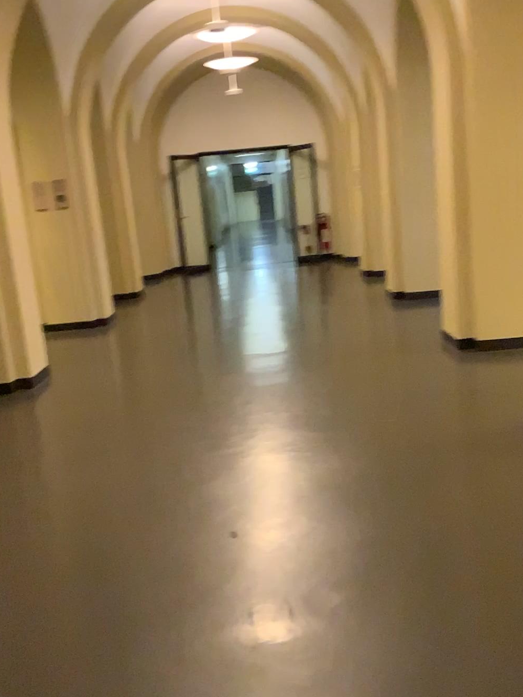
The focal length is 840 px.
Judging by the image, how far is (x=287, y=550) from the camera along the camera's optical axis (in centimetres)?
326

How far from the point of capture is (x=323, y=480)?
158 inches

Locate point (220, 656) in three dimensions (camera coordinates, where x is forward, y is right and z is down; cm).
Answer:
(255, -13, 95)

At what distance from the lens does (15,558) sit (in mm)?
3429

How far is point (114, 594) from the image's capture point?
9.93 ft

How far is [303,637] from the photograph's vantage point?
2.62 meters

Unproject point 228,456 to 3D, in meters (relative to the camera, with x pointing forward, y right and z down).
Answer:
(4.49, -0.18, 0.58)

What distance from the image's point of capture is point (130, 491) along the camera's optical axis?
13.5 feet

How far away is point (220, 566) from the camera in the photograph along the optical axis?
3178 millimetres

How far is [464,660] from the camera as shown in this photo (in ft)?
7.87

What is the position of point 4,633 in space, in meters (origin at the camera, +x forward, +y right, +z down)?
(2.82, -0.86, 0.96)

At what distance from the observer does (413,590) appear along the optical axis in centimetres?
284
